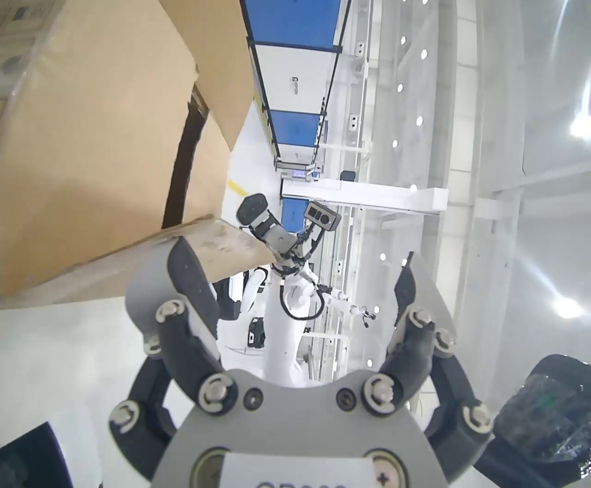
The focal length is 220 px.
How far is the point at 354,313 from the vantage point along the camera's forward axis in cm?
207.6

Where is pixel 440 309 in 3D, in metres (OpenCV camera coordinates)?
(0.057, 0.027, 0.090)

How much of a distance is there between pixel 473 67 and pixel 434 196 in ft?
9.535

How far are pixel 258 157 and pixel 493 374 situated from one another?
20.925 ft

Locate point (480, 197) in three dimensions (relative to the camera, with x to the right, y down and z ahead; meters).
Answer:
(4.076, -1.060, 4.885)

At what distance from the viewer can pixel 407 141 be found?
5.772m

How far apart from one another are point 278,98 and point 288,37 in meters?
1.099

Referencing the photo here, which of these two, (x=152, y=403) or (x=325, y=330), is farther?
(x=325, y=330)

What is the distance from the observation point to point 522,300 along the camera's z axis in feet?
12.838

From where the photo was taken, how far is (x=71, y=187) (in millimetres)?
123

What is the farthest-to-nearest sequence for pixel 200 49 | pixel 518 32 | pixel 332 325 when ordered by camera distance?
1. pixel 332 325
2. pixel 518 32
3. pixel 200 49

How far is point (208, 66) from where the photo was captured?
0.245 m

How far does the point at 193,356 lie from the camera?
0.069m

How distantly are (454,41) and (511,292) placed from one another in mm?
5464

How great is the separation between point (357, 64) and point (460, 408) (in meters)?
7.589

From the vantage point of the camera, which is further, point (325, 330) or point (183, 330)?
point (325, 330)

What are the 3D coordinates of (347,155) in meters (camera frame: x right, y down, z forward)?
(1.388, -2.670, 6.599)

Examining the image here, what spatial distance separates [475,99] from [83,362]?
686.3 cm

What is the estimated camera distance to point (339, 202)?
638.6 centimetres

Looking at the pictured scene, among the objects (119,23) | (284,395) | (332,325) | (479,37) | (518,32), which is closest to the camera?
(284,395)

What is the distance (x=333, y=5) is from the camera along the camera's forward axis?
6.354ft

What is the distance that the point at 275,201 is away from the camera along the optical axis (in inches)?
240.38

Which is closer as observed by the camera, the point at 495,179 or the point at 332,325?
the point at 495,179
